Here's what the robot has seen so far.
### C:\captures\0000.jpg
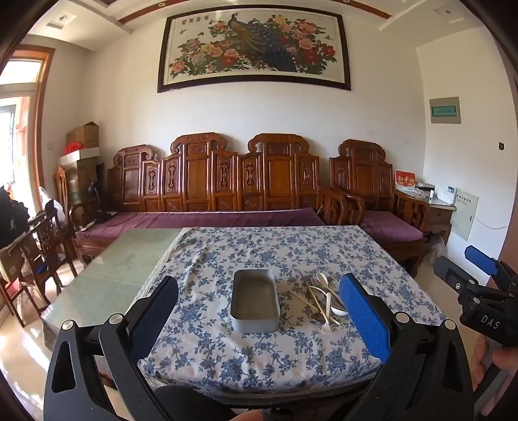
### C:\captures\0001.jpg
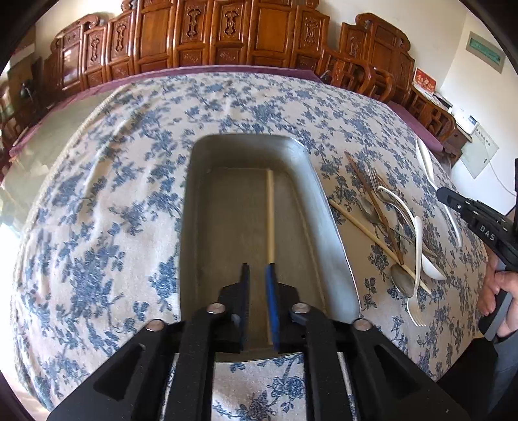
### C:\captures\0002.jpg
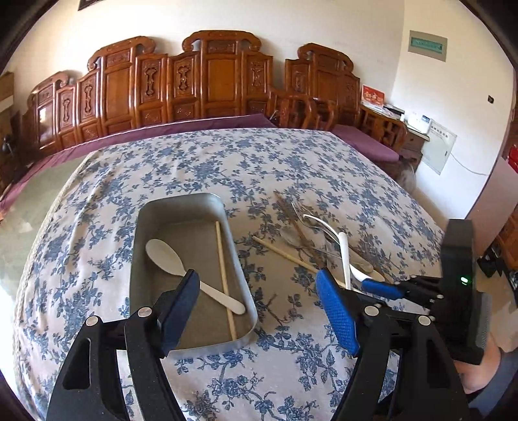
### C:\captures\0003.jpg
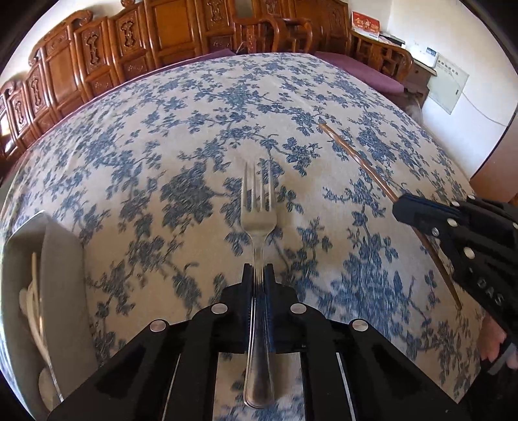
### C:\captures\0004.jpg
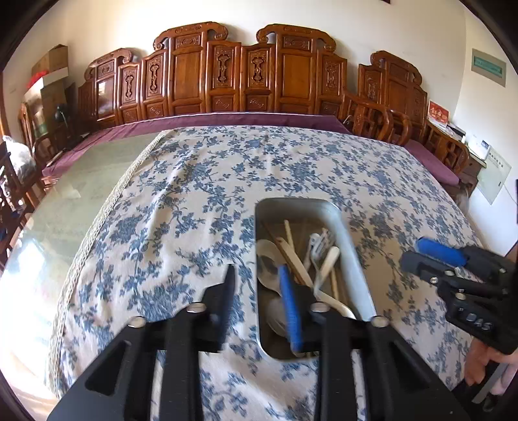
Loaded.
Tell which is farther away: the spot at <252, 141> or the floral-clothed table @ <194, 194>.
spot at <252, 141>

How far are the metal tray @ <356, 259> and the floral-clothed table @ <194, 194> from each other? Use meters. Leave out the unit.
0.30

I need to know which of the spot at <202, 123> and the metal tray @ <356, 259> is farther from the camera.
spot at <202, 123>

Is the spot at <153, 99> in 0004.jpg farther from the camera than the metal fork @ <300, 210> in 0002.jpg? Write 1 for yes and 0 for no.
1

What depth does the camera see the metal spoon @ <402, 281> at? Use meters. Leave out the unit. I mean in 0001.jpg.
0.19

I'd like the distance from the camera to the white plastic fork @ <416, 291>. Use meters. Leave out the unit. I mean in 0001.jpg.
0.18

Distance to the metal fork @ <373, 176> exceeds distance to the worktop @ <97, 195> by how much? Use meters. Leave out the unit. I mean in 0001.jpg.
0.09

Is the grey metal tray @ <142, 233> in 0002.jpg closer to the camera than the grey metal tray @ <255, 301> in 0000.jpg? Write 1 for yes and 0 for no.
1

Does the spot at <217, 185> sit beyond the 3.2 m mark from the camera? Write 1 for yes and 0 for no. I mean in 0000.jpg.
0

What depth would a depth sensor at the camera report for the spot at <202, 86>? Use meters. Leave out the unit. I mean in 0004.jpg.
1.05

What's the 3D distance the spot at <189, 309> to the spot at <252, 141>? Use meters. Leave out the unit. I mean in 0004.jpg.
0.53

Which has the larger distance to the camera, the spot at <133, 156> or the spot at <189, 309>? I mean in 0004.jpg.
spot at <133, 156>

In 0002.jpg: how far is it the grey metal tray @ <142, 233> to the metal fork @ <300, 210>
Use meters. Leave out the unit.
0.27

